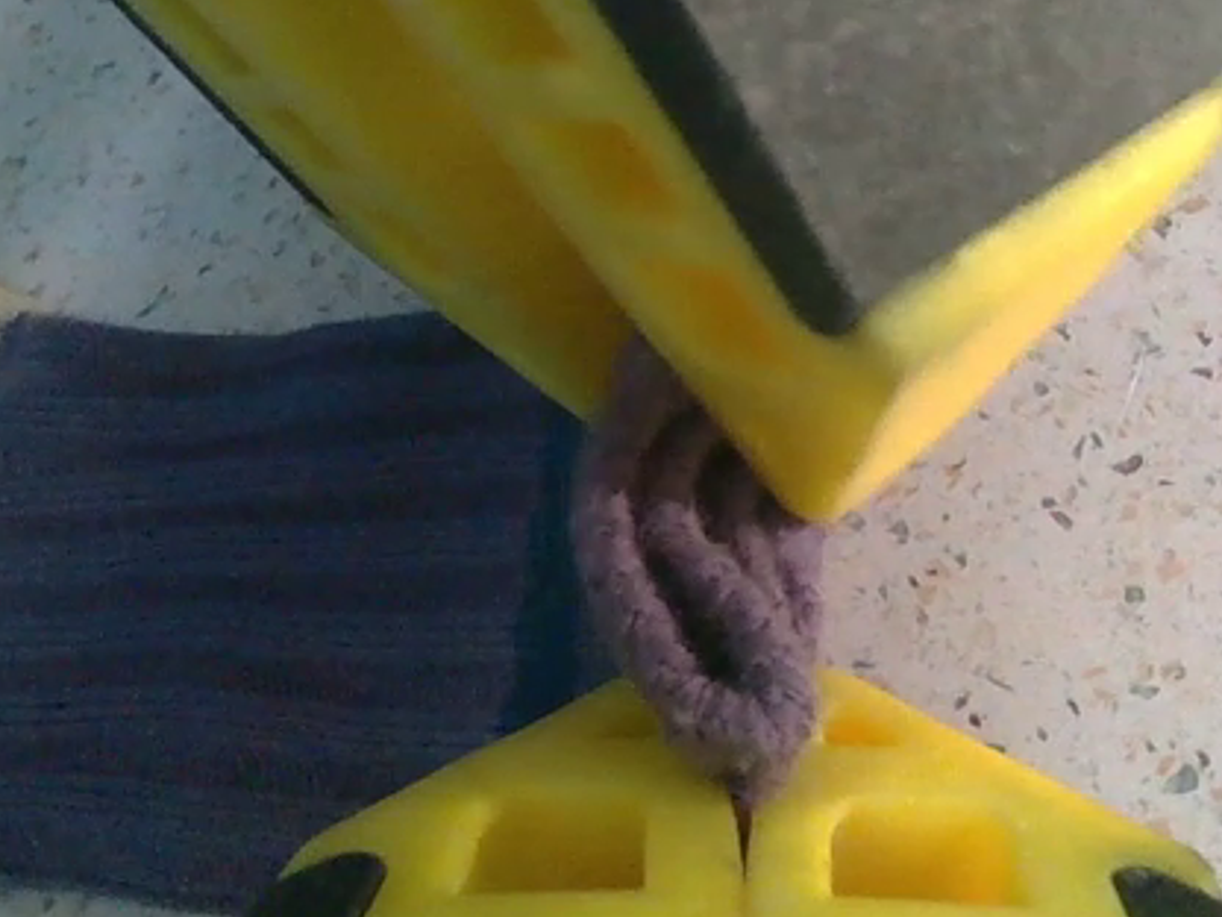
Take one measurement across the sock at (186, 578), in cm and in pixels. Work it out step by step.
Actual size ≈ 8.0 cm
Edge pixels: (186, 336), (186, 906)
Apparent size = 906 − 336 = 570 px
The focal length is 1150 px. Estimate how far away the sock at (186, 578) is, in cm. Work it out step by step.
Distance = focal length × actual size ÷ apparent size = 1150 × 8.0 ÷ 570 = 16.1 cm
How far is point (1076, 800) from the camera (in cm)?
6.9
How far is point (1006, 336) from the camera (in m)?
0.060
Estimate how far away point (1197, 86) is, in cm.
6.2
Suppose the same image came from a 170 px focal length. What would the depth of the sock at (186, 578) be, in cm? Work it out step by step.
Distance = focal length × actual size ÷ apparent size = 170 × 8.0 ÷ 570 = 2.4 cm
